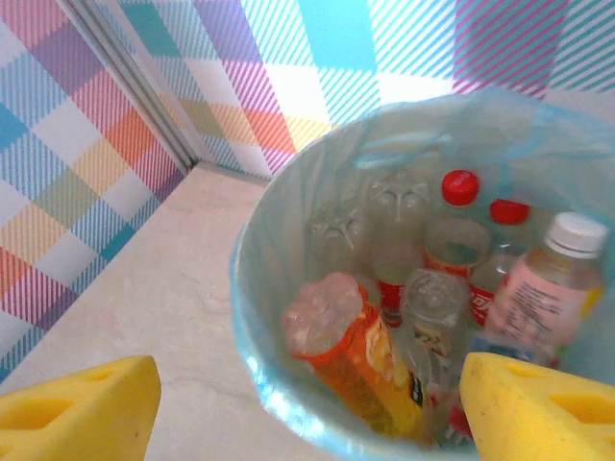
<question>Is 'go left' good advice for getting the gripper to the bottle at (509, 215), judging by the camera view?</question>
<answer>no</answer>
<question>Where should a text box go to avoid covering the bottle at (509, 215), left or right?</question>
<answer>left</answer>
